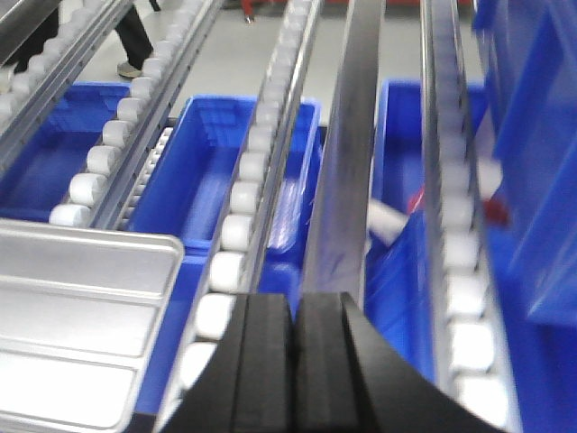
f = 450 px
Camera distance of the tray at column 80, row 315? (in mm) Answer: 302 mm
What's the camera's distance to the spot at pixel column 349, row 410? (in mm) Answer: 78 mm
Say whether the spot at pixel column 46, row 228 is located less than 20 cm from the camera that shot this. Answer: nope
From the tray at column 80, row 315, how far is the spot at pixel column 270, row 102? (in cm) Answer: 27.8 cm
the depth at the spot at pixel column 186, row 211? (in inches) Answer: 37.2 in
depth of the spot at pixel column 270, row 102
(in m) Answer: 0.472 m
